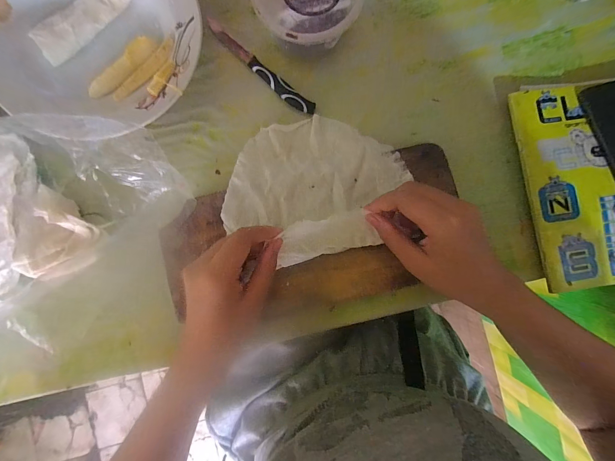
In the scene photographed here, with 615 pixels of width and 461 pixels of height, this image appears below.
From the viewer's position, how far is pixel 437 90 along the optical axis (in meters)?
0.307

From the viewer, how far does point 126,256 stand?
282mm

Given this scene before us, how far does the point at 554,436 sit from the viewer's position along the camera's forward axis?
0.496 meters

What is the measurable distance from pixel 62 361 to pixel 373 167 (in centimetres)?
37.1

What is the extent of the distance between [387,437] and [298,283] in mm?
143

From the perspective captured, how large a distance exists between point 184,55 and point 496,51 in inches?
13.24

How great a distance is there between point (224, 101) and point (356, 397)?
37.3 centimetres

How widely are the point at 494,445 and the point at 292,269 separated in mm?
200

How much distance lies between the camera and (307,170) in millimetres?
281

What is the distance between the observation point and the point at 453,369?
0.401 meters

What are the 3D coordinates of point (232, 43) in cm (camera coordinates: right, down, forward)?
(-8.2, -20.5, 30.0)

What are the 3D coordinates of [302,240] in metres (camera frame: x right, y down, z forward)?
(-0.005, 0.009, 0.261)

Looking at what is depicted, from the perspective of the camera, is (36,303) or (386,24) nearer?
(36,303)

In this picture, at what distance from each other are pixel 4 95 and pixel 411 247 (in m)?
0.406

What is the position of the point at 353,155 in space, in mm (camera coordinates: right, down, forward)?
(48, -77, 287)

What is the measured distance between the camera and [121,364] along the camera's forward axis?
0.928ft

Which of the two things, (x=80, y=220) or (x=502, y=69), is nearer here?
(x=80, y=220)

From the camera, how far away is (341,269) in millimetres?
280

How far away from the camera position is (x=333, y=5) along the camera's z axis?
0.824 ft

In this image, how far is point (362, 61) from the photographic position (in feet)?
1.012
